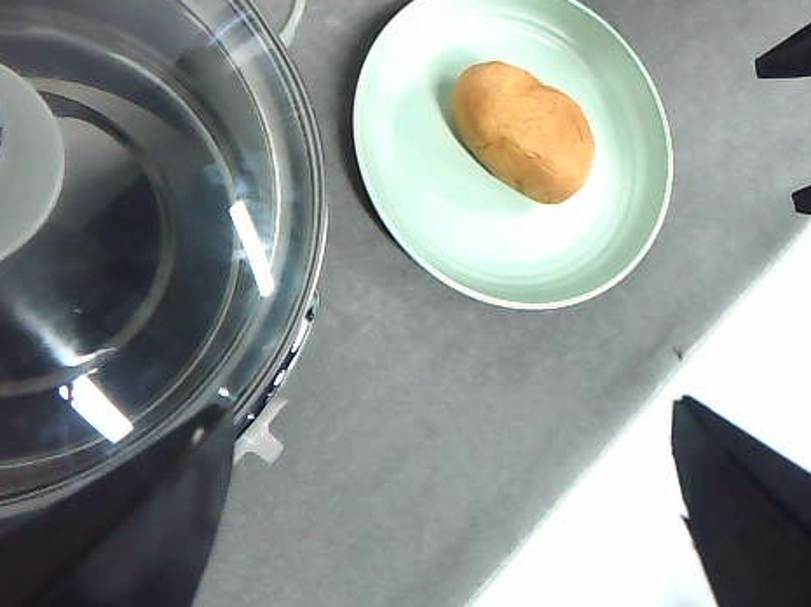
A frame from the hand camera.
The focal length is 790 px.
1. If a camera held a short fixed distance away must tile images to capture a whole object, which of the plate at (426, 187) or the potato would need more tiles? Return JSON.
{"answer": "the plate"}
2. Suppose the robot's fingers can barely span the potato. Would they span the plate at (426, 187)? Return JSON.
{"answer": "no"}
